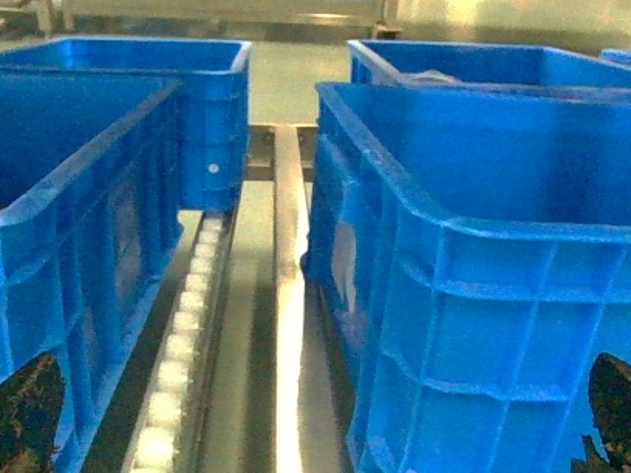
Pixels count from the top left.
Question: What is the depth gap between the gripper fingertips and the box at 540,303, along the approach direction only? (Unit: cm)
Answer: 12.5 cm

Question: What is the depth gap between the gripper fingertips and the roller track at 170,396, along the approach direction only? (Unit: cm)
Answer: 23.2 cm

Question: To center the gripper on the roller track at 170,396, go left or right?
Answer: left

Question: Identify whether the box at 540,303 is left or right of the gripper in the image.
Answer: right

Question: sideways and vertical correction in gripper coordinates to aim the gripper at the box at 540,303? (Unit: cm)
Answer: 9.7 cm to the right, then 7.8 cm down

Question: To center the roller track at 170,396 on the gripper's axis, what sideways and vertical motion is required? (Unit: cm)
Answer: 7.8 cm to the left, then 23.5 cm down

